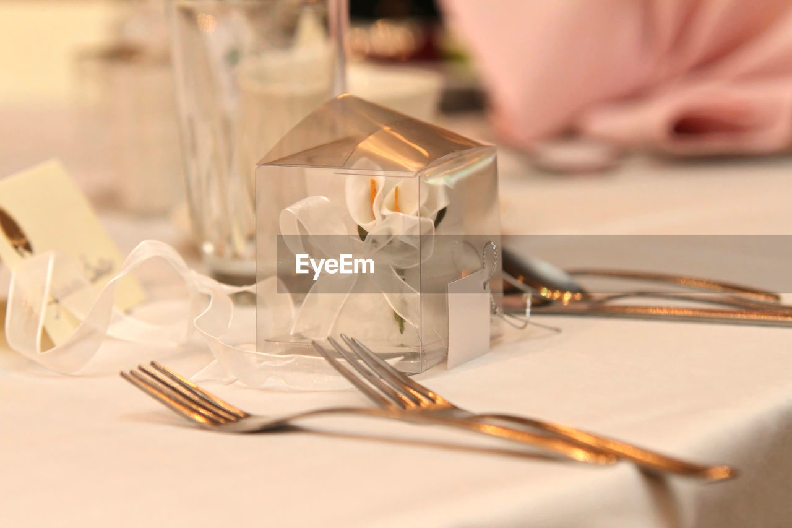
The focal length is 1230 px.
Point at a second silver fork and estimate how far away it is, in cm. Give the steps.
Pixel: (434, 403)
Edge pixels: (317, 350), (732, 476)
Span in pixels = √((732 - 317)² + (476 - 350)²) = 434 px
Actual span ≈ 14.6 cm
Depth = focal length × actual span / span in pixels = 1230 × 14.6 / 434 = 41.4 cm
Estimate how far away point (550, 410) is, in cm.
41.7
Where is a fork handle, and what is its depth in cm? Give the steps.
Pixel: (470, 426)
Edge pixels: (271, 422), (615, 457)
Span in pixels = √((615 - 271)² + (457 - 422)²) = 346 px
Actual span ≈ 10.7 cm
Depth = focal length × actual span / span in pixels = 1230 × 10.7 / 346 = 38.0 cm
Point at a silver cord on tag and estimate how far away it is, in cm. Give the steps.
Pixel: (492, 304)
Edge pixels: (484, 245), (518, 329)
Span in pixels = √((518 - 484)² + (329 - 245)²) = 91 px
Actual span ≈ 3.8 cm
Depth = focal length × actual span / span in pixels = 1230 × 3.8 / 91 = 51.4 cm
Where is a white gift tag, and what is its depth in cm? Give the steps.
Pixel: (468, 318)
Edge pixels: (461, 364), (474, 272)
Span in pixels = √((474 - 461)² + (364 - 272)²) = 93 px
Actual span ≈ 3.5 cm
Depth = focal length × actual span / span in pixels = 1230 × 3.5 / 93 = 46.3 cm
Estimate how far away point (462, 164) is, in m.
0.475
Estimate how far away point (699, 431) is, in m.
0.395
